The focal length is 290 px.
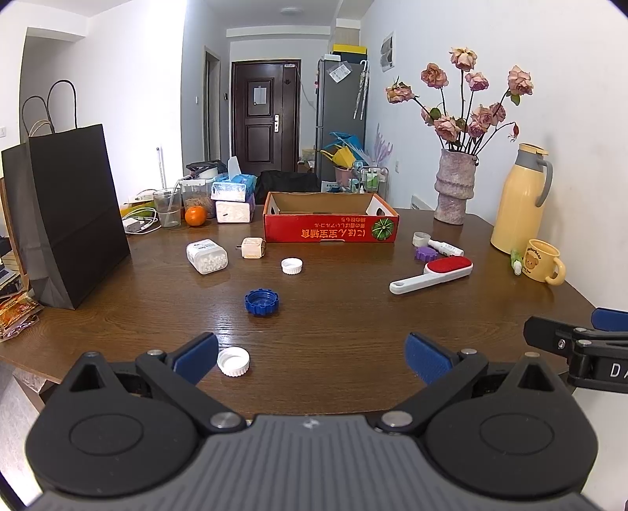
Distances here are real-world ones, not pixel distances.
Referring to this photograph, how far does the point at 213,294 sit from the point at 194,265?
0.093 meters

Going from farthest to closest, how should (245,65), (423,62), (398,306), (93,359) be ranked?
1. (245,65)
2. (423,62)
3. (398,306)
4. (93,359)

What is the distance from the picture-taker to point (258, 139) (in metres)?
4.687

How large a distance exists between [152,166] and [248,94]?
2506mm

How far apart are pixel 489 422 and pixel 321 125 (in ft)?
11.364

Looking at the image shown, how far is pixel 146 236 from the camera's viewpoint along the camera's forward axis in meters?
0.730

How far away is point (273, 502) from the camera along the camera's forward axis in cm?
3.6

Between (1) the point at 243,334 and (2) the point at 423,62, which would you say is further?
(2) the point at 423,62

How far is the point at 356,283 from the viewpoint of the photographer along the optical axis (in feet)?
1.798

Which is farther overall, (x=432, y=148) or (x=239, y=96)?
(x=239, y=96)

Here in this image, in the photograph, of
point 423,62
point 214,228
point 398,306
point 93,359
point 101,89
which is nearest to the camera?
point 93,359

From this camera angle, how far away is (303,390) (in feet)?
1.073

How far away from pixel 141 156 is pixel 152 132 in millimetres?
292

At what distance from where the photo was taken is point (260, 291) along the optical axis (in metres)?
0.483

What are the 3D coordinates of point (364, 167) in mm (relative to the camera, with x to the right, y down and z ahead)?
(413, -767, 2286)

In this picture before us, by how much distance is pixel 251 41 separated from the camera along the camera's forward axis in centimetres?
381.3

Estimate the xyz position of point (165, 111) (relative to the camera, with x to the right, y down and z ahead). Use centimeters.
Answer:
(-152.0, -154.1, 245.6)

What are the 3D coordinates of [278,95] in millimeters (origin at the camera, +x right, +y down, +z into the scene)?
(-588, -2809, 4372)

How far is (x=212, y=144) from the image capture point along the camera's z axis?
385.7 centimetres

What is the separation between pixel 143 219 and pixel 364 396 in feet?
2.804

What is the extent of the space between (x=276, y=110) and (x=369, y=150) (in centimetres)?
238.1

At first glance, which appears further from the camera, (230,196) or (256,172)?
(256,172)

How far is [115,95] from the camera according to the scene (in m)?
2.268
